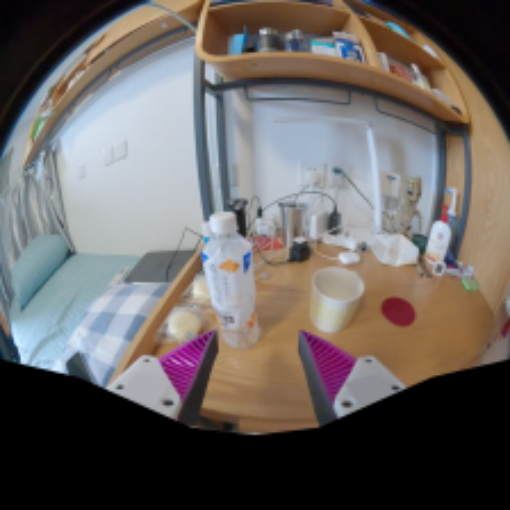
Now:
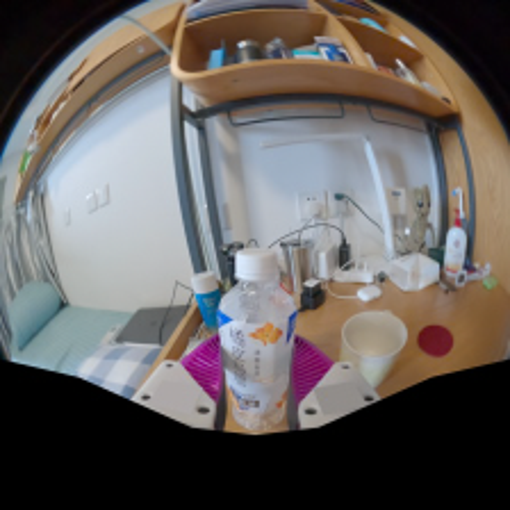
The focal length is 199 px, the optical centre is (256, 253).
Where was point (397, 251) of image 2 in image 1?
[384, 228]
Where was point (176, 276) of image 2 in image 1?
[186, 223]
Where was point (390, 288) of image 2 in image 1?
[370, 258]
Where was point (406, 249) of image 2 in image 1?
[392, 228]
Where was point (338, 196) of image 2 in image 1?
[335, 170]
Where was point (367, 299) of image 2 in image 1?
[346, 262]
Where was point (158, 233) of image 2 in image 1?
[172, 185]
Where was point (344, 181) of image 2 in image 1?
[344, 158]
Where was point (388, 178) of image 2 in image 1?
[386, 163]
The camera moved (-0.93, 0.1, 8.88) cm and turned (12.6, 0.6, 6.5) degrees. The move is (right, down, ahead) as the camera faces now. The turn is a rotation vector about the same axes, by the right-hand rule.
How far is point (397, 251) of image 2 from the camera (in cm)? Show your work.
Match in image 1: (384, 228)
Lens distortion: too large to triangulate
Estimated depth ≈ 50.5 cm
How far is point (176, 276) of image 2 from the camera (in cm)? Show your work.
Match in image 1: (186, 223)
Lens distortion: small
Corrected for the turn = (186, 223) rotated by (-12.6, -0.6, -6.5) degrees = (183, 275)
Shift in x = 183 - 176 = 7 px, too small to triangulate
Estimated depth ≈ 66.3 cm
